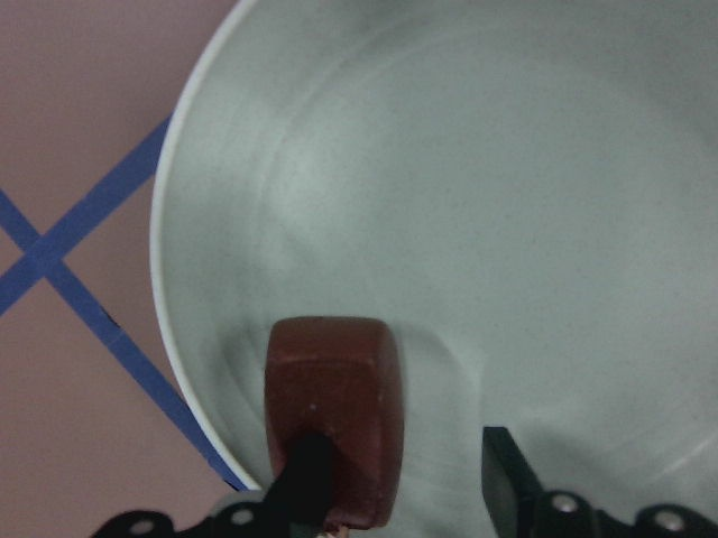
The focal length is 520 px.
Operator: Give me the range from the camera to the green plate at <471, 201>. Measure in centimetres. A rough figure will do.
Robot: The range from the camera to the green plate at <471, 201> is 15 centimetres.
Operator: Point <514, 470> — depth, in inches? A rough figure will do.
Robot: The estimated depth of point <514, 470> from the camera is 5 inches.
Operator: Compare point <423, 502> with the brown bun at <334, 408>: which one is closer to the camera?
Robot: Between point <423, 502> and the brown bun at <334, 408>, the one more in the foreground is the brown bun at <334, 408>.
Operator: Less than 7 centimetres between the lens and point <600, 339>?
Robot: No.
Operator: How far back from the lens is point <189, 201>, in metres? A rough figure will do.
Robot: Along the camera's viewing axis, point <189, 201> is 0.14 metres out.
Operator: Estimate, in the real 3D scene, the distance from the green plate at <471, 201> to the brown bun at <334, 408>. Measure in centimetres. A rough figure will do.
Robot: The vector from the green plate at <471, 201> to the brown bun at <334, 408> has a length of 7 centimetres.
